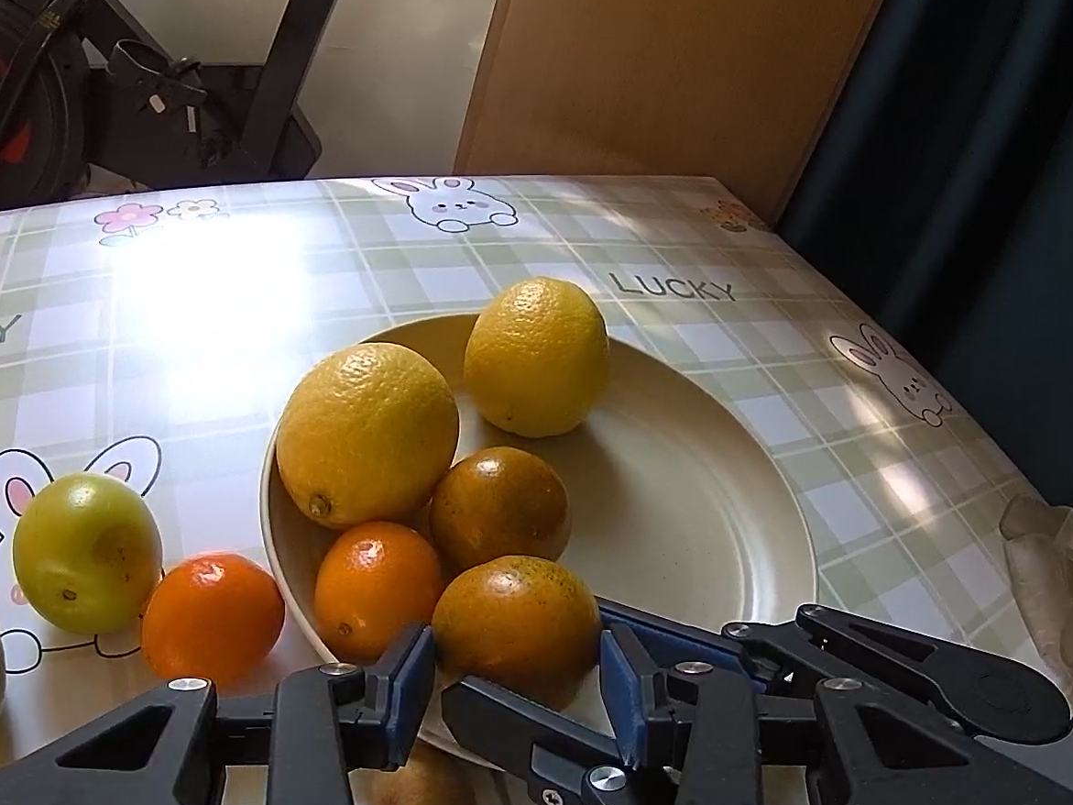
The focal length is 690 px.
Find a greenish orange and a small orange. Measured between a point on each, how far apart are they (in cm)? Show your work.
Greenish orange: pixel (517, 623), depth: about 14.1 cm
Small orange: pixel (375, 590), depth: about 17.6 cm
Difference in the image plane: about 3.7 cm
Depth difference = 17.6 - 14.1 = 3.5 cm
Total distance = sqrt(difference in the image plane^2 + depth difference^2) = sqrt(3.7^2 + 3.5^2) = 5.1 cm
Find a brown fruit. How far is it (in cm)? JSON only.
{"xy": [427, 787], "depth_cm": 15.5}
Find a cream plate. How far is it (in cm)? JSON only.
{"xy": [710, 518], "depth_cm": 26.0}
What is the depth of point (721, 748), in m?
0.079
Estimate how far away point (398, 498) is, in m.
0.195
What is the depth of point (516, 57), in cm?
50.2
